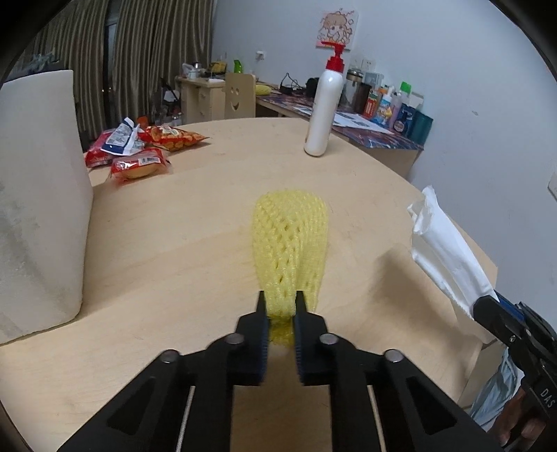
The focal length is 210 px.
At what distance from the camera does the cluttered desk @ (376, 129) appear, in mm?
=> 641
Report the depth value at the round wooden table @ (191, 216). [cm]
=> 18.8
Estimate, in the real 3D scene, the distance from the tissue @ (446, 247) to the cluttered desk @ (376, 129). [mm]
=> 742
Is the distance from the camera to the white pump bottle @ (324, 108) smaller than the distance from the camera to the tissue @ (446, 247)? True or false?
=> False
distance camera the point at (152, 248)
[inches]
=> 6.1
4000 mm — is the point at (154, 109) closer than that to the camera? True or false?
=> True
